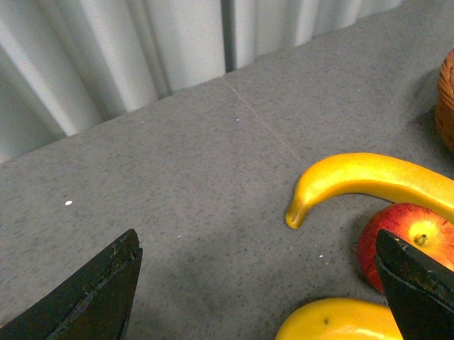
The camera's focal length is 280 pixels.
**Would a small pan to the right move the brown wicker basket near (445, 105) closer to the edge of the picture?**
no

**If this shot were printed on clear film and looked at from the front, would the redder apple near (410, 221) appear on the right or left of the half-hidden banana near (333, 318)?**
right

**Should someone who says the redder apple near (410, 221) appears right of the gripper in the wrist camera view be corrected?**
no

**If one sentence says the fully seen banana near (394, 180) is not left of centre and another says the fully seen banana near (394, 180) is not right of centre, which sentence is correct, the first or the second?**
the first

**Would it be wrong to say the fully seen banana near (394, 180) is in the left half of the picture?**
yes

